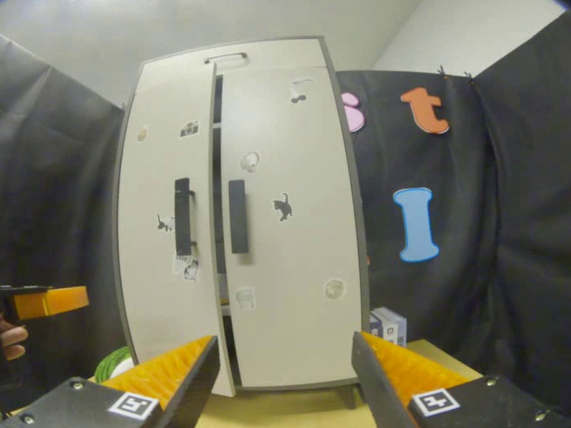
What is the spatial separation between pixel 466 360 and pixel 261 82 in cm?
154.4

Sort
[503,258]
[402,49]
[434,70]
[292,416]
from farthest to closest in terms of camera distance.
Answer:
[402,49] → [434,70] → [503,258] → [292,416]

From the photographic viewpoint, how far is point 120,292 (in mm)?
492

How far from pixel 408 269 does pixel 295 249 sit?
66.9 centimetres

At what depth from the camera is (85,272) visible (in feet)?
2.887

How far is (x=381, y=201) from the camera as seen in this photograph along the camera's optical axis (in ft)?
3.257

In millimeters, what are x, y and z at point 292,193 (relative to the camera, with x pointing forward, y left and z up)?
(525, -13, 46)

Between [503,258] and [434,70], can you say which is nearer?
[503,258]

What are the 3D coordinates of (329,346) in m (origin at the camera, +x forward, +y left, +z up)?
(0.465, -0.091, -0.302)

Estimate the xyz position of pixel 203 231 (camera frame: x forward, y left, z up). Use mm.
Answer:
(497, 161, -38)

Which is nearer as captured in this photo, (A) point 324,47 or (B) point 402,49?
(A) point 324,47

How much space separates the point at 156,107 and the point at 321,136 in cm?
42.7

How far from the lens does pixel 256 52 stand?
611 millimetres

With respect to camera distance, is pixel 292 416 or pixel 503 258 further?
pixel 503 258

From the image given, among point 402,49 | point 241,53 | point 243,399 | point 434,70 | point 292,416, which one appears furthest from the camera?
point 402,49

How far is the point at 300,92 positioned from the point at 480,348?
1413 millimetres

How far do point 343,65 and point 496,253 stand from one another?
2.427m

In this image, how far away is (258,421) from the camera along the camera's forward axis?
0.424 meters

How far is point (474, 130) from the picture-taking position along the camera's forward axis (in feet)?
3.080

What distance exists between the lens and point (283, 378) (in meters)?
0.454

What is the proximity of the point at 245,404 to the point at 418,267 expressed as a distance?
2.761 feet

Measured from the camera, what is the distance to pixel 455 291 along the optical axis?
911mm

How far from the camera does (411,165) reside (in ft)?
3.247
